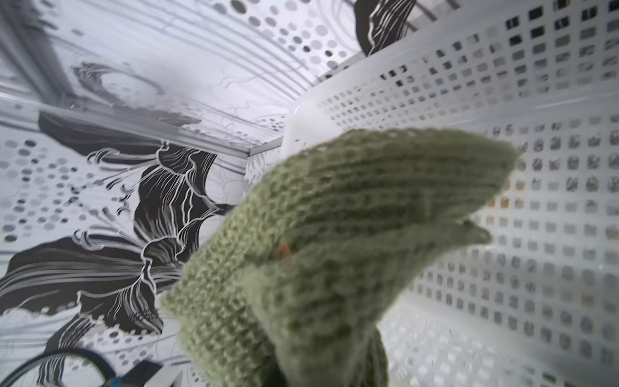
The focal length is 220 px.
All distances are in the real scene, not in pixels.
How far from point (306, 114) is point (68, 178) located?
0.580 meters

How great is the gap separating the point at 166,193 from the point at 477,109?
0.705 metres

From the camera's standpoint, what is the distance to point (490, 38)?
164 millimetres

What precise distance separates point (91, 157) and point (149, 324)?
0.433 metres

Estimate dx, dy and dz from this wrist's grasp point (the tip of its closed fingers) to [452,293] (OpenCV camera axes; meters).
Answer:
(0.150, 0.046, 0.130)

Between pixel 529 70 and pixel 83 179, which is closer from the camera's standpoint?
pixel 529 70

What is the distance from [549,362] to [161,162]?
2.546 ft

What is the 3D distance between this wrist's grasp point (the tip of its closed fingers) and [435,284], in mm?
204

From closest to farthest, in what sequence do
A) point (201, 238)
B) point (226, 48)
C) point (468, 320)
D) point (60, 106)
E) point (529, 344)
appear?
1. point (529, 344)
2. point (468, 320)
3. point (226, 48)
4. point (60, 106)
5. point (201, 238)

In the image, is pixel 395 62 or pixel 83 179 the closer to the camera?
pixel 395 62

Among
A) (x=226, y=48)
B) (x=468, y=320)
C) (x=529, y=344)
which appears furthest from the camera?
(x=226, y=48)

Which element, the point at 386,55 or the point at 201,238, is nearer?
the point at 386,55

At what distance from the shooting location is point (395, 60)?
0.205 meters

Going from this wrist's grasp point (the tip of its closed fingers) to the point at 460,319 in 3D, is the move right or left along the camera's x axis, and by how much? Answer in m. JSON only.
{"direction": "right", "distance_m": 0.153}

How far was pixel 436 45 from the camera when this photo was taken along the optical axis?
18.2 cm

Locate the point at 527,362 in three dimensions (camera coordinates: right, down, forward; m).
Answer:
(0.183, 0.130, 0.179)

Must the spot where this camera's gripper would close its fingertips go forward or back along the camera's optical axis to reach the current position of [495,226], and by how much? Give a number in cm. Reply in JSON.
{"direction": "forward", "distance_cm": 11.0}

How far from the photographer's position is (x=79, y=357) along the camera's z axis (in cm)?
51.0

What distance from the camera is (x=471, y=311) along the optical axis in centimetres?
21.1

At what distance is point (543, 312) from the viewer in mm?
175

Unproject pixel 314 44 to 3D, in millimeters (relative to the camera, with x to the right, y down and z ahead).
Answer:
(10, -177, 275)

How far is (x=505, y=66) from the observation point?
178 mm

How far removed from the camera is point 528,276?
184mm

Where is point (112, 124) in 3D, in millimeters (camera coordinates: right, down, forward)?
(-487, -161, 541)

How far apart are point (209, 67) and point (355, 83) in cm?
24.2

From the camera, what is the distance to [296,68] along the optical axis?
0.324 metres

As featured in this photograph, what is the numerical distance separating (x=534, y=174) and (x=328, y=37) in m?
0.248
